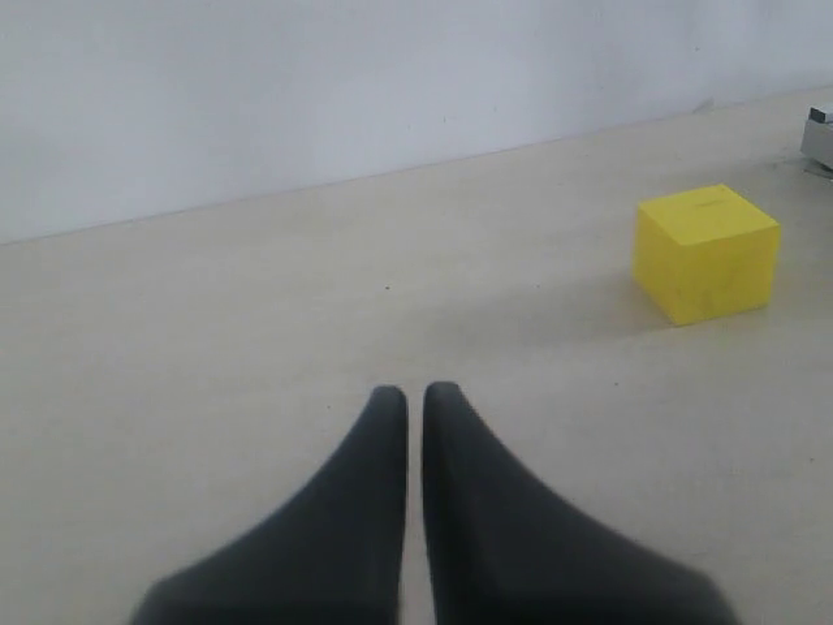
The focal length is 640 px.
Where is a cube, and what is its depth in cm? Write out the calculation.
Location: (704, 251)
Edges: (633, 269), (780, 237)
Apparent span = √((780 − 633)² + (269 − 237)²) = 150 px
Actual span ≈ 9.1 cm
Distance from the camera = focal length × actual span ÷ apparent span = 640 × 9.1 ÷ 150 = 38.8 cm
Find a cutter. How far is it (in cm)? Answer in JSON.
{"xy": [821, 132], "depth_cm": 52.9}
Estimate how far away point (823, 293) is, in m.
0.407
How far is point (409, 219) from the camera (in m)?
0.563
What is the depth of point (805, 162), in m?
0.557
